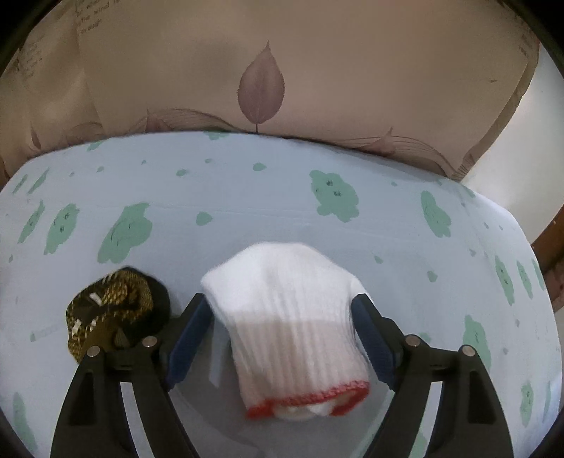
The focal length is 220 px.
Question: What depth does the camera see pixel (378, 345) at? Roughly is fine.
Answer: Looks like 8 cm.

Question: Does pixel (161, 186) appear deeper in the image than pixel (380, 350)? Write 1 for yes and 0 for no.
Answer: 1

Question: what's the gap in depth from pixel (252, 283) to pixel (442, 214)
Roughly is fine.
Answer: Approximately 10 cm.

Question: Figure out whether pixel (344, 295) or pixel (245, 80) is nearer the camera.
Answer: Pixel (344, 295), I think.

